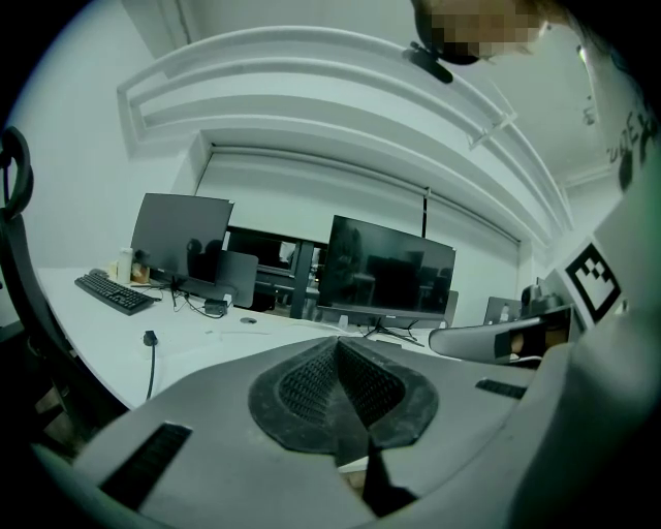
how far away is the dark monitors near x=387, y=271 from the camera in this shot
587 mm
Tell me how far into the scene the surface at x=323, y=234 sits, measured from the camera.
976 mm
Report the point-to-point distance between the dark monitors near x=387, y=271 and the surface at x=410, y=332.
387 mm
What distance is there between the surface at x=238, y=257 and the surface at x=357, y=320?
621 mm
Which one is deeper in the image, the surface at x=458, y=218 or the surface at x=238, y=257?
The surface at x=458, y=218
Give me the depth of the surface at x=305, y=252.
980 mm
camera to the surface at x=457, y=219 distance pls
1133 mm
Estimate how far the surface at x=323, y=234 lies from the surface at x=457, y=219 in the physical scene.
1179 mm
